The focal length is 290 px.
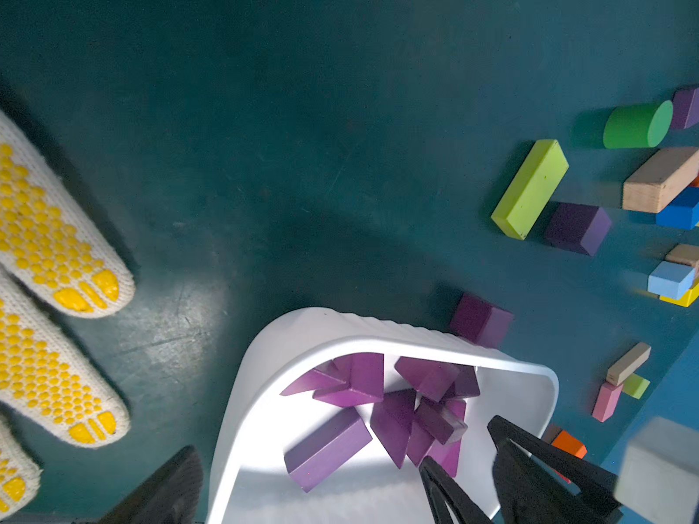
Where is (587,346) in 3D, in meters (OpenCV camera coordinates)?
(0.299, 0.100, 0.365)

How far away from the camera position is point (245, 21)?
12.9cm

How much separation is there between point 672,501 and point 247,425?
163 mm

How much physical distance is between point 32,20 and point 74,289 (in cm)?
8.8

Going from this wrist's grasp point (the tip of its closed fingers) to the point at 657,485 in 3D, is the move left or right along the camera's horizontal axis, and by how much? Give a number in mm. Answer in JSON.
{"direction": "right", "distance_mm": 122}

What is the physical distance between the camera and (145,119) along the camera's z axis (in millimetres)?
122

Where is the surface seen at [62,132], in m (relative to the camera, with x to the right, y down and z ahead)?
(-0.108, -0.045, 0.113)

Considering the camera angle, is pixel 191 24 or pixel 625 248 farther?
pixel 625 248

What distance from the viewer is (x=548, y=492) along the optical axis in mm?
68

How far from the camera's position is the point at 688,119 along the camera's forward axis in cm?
27.5

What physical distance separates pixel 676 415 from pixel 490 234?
0.655 m

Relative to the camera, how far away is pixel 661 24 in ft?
0.797

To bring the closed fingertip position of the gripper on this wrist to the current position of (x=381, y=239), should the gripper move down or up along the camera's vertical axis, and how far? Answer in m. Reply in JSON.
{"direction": "up", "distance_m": 0.070}

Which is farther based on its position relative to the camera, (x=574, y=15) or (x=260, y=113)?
(x=574, y=15)

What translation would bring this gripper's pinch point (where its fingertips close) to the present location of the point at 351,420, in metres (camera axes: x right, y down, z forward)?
(0.002, 0.048, 0.109)

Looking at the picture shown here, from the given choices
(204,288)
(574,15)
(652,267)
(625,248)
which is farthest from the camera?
(652,267)

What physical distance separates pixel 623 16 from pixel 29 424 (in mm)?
425

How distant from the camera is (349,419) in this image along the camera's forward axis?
202 millimetres

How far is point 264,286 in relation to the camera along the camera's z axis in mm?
163

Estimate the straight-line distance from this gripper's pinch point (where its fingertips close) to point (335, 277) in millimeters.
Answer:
101

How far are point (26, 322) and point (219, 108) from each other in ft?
0.373

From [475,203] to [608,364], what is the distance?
0.388 metres

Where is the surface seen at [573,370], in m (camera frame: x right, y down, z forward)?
(0.285, 0.130, 0.368)

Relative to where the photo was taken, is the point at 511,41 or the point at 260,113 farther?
the point at 511,41

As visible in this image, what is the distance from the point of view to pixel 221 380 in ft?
0.548

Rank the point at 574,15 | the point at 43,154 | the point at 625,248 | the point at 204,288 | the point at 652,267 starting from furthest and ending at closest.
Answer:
the point at 652,267
the point at 625,248
the point at 574,15
the point at 204,288
the point at 43,154

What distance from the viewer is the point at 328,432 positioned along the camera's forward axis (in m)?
0.200
